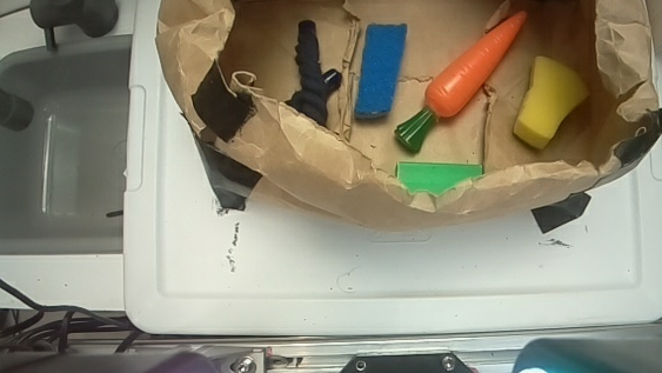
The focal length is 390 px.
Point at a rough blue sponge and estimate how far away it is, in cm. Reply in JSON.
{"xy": [385, 39], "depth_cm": 26.8}
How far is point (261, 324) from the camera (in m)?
0.27
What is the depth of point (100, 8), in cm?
28.8
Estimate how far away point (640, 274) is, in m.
0.27
